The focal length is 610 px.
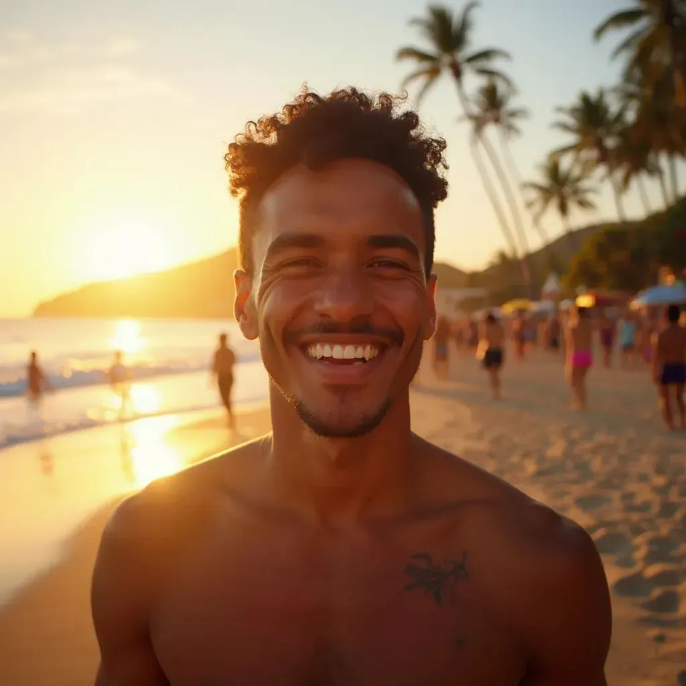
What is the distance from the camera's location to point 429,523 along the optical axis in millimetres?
1771

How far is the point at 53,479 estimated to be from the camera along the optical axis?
7.40 meters

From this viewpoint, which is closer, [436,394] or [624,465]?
[624,465]

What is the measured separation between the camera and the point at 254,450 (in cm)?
202

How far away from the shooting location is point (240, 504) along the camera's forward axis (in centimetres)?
184

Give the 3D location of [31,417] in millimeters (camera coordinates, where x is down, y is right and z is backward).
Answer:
(1720, -7247, -14219)

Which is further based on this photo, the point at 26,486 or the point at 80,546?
the point at 26,486

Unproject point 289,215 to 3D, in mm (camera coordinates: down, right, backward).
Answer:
(-349, -146, -1674)

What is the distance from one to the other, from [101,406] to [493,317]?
1026 centimetres

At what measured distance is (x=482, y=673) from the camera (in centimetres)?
158

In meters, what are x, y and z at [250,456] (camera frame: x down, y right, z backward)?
(0.37, -0.30, -2.01)

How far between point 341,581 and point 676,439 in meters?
7.44

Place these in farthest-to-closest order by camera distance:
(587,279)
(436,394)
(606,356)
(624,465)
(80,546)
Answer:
(587,279) → (606,356) → (436,394) → (624,465) → (80,546)

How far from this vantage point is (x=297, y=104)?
6.03 ft

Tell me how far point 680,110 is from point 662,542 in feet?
99.3

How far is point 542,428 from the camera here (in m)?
8.94

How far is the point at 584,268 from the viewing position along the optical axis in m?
38.4

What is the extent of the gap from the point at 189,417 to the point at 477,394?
6.31 meters

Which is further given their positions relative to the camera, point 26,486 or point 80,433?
point 80,433

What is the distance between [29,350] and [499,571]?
174 feet

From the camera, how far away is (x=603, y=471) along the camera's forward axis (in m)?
6.20

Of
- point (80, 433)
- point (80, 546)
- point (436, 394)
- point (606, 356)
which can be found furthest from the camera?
point (606, 356)

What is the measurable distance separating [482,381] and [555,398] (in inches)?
166
